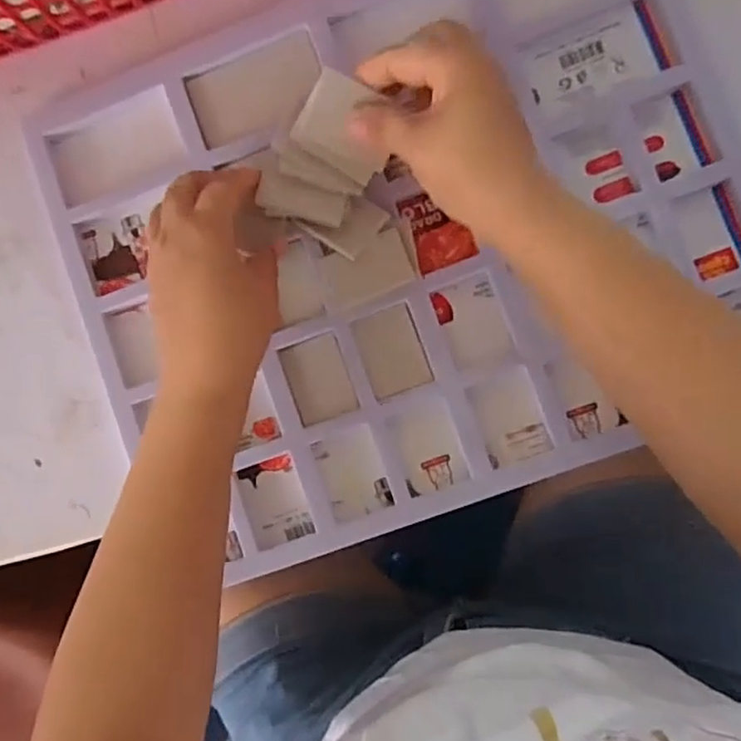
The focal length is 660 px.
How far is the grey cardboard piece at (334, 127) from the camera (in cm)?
37.3
